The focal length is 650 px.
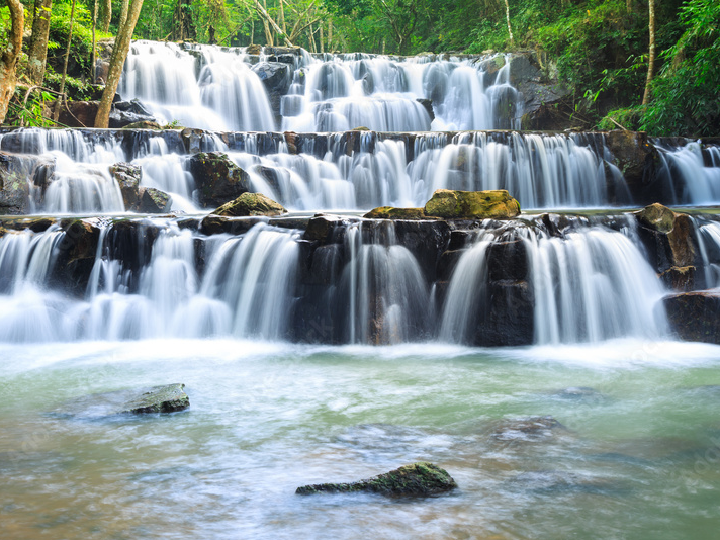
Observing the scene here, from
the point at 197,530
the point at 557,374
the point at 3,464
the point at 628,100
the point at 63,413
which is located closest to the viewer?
the point at 197,530

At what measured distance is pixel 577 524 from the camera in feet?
9.77

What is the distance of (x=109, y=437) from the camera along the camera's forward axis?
402cm

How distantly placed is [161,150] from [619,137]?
27.2ft

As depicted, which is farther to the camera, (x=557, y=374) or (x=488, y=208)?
(x=488, y=208)

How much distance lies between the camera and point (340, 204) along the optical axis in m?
11.8

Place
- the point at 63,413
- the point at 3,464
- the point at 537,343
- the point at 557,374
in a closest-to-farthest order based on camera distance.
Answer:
the point at 3,464
the point at 63,413
the point at 557,374
the point at 537,343

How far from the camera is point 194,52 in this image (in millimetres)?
18548

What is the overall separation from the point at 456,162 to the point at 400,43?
695 inches

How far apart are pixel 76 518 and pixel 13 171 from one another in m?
8.59

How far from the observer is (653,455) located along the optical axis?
3.91 metres

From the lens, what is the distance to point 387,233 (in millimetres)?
7563

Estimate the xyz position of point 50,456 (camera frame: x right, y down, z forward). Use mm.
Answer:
(-1758, 1057, 3661)

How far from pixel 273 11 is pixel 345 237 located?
31.5m

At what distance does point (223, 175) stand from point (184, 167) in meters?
0.78

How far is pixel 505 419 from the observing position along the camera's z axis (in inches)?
181

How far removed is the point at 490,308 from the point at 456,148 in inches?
213

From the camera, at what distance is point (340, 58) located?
64.3 ft

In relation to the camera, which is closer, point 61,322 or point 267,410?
point 267,410

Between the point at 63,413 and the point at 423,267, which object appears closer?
the point at 63,413

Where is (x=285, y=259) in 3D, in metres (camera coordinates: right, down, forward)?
(-0.88, -0.13, 7.64)

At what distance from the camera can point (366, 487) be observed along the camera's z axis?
3.26 metres

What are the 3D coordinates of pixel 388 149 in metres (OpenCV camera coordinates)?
(0.53, -2.27, 12.26)
